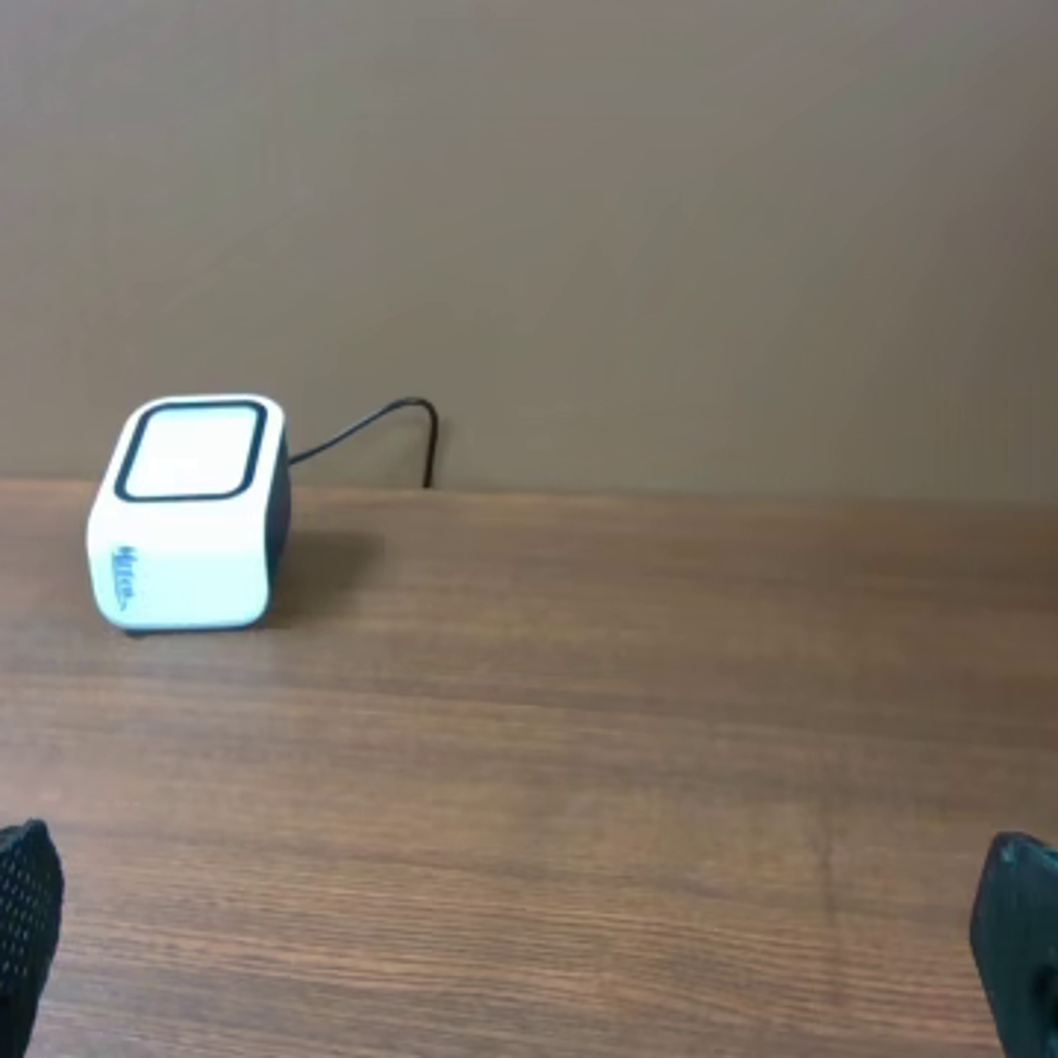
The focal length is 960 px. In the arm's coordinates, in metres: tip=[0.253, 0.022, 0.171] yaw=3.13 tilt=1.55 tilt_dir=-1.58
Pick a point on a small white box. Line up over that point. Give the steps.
Small white box: at (195, 515)
Going straight down, the gripper lands: below the picture
Gap right in the picture ≈ -0.165 m
Gap up in the picture ≈ 0.354 m
Picture right, in the arm's axes = (cos(yaw), sin(yaw)) = (cos(3.13), sin(3.13)) = (-1.000, 0.012)
Picture up, in the arm's axes = (-sin(yaw), cos(yaw)) = (-0.012, -1.000)
Move = gap right × picture right + gap up × picture up = -0.165 × (-1.000, 0.012) + 0.354 × (-0.012, -1.000) = (0.161, -0.356) m
Target = tip + move = (0.253, 0.022) + (0.161, -0.356) = (0.414, -0.334) m
Length of the move = √(0.161² + (-0.356)²) = 0.391 m
Lined up before the move (within 0.02 m)? 0.391 ≥ 0.02, so no
